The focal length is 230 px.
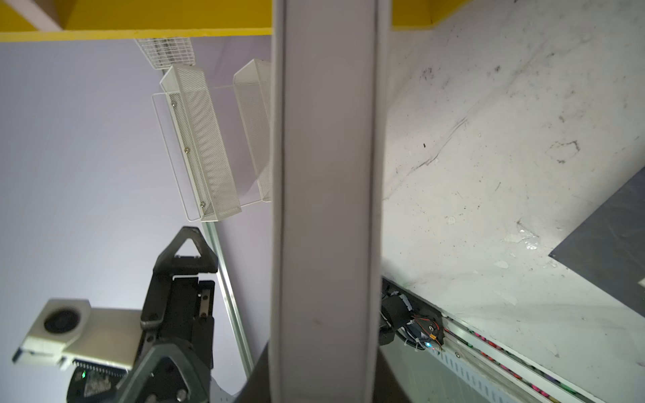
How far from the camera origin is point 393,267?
0.548 m

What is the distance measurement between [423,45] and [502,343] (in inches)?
17.31

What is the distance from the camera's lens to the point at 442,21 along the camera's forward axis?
0.304 m

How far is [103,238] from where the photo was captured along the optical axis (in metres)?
0.559

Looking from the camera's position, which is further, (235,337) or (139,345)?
(235,337)

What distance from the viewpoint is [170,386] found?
6.8 cm

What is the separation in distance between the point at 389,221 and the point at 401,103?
240 millimetres

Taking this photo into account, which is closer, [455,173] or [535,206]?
[535,206]

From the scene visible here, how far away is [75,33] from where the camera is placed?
172mm

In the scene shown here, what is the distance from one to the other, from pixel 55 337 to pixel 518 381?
1.810ft

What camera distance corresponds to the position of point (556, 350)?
27.8cm

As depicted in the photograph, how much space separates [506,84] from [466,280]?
276 millimetres

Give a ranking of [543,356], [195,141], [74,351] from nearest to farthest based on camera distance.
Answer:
[74,351] → [543,356] → [195,141]

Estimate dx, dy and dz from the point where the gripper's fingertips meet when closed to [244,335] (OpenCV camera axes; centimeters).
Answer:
(-22.7, 35.4, 60.1)

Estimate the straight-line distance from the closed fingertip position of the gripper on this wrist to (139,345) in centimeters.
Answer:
22.2

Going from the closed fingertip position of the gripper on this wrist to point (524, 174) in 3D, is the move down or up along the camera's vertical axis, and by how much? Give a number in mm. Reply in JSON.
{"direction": "up", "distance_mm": 73}

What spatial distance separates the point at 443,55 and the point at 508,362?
0.435 meters

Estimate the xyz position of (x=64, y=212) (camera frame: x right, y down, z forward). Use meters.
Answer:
(-0.597, 0.039, 0.529)

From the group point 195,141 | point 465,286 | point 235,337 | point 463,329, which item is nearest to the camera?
point 465,286

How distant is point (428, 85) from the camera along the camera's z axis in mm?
347

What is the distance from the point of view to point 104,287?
0.566 metres

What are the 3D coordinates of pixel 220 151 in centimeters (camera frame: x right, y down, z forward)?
(-23.3, -9.7, 53.3)

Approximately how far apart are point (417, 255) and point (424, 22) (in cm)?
37.4

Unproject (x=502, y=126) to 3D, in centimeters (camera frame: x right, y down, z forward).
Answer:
(22.2, -7.8, 27.2)

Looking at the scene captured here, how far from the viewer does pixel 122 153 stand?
561 mm

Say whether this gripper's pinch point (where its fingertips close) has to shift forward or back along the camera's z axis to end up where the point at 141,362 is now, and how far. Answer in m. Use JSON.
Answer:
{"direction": "forward", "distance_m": 0.065}

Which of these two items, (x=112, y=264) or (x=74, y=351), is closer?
(x=74, y=351)
